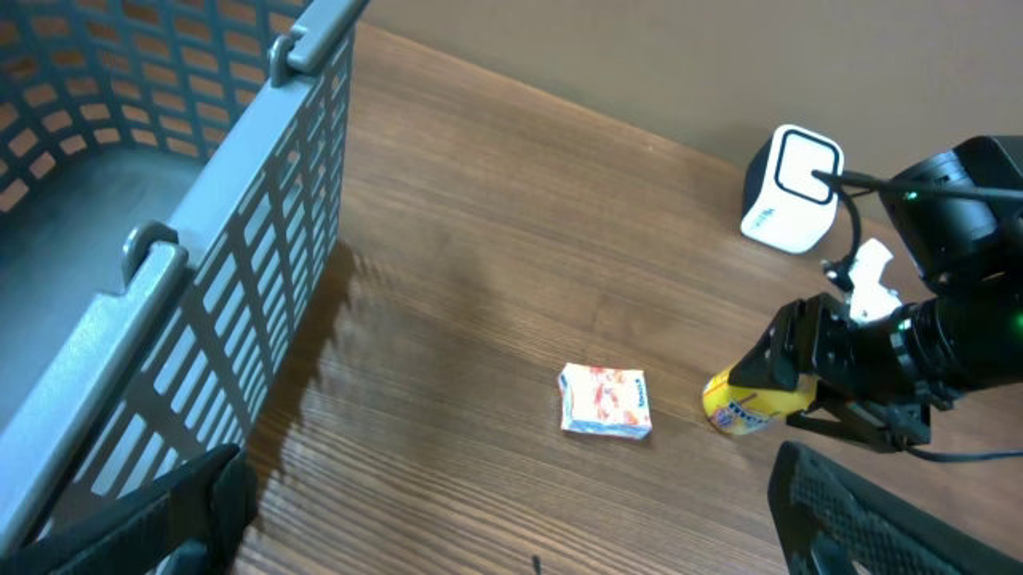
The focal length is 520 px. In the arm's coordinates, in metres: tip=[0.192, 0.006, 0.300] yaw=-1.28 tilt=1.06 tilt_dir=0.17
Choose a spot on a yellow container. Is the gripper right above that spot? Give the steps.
Yellow container: pixel (740, 408)
Going straight down, the gripper lands: below the picture
Error right in the picture ~ 0.248 m
Error up in the picture ~ 0.129 m
Picture right, in the arm's axes = (cos(yaw), sin(yaw)) = (cos(-1.28), sin(-1.28)) = (0.287, -0.958)
Picture up, in the arm's axes = (-sin(yaw), cos(yaw)) = (0.958, 0.287)
Move = error right * picture right + error up * picture up = 0.248 * (0.287, -0.958) + 0.129 * (0.958, 0.287) = (0.195, -0.201) m
Target = tip + move = (0.192, 0.006) + (0.195, -0.201) = (0.387, -0.195) m
Distance to move = sqrt(0.195**2 + (-0.201)**2) = 0.280 m
Lined up (within 0.02 m)? 0.280 >= 0.02, so no
